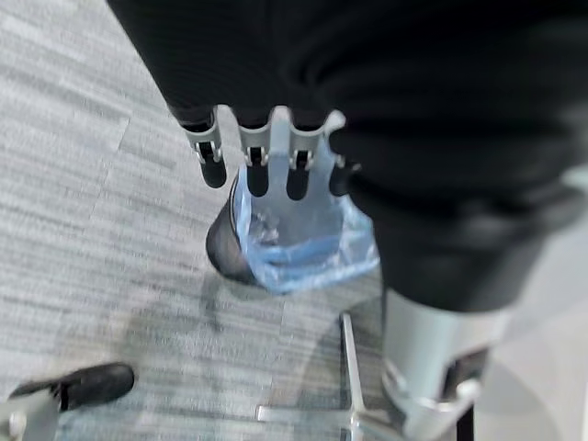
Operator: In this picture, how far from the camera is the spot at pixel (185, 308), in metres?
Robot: Roughly 0.542 metres.
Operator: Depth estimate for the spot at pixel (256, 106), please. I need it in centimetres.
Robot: Roughly 8.0 centimetres.
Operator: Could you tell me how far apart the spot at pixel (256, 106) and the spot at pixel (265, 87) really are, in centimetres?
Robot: Roughly 1.0 centimetres.
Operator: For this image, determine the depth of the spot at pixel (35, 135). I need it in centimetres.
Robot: Roughly 49.7 centimetres.
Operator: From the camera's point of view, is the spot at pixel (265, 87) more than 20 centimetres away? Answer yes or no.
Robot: No.
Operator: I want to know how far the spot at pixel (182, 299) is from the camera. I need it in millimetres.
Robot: Roughly 543 millimetres.
